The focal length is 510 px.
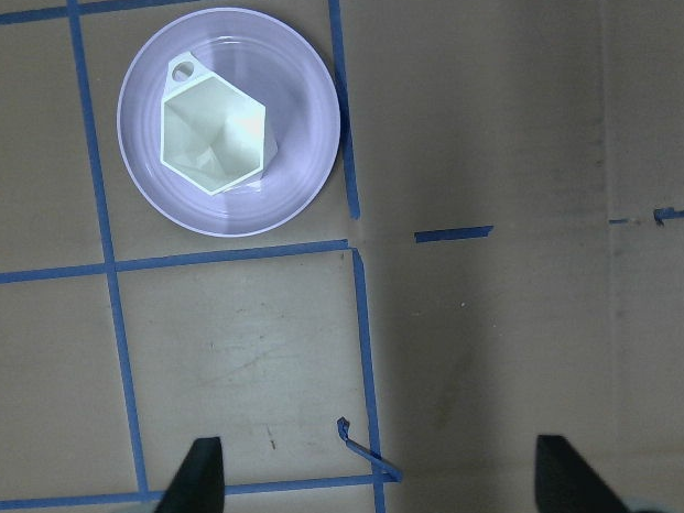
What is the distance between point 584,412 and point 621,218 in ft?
0.632

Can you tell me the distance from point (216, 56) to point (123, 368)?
31.5 cm

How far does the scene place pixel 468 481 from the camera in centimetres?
51.4

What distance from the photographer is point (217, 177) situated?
17.95 inches

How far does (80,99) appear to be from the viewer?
1.569ft

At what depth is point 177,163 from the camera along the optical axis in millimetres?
401

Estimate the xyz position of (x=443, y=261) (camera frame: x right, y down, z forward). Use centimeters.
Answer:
(9.7, 0.5, 48.7)

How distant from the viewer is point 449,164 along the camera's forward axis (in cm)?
47.6

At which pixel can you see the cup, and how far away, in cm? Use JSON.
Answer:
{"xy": [213, 137], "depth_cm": 46.5}

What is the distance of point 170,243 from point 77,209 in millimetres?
94

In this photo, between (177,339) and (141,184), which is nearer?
(141,184)

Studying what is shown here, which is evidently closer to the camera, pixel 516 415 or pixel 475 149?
pixel 475 149

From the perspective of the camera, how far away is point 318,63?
443 millimetres

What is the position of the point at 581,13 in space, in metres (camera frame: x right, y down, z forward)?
(0.215, -0.219, 0.456)

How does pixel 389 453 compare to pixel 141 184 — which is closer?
pixel 141 184

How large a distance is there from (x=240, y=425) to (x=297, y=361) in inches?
3.50

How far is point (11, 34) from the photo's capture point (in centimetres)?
47.2

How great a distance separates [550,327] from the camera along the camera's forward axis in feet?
1.615
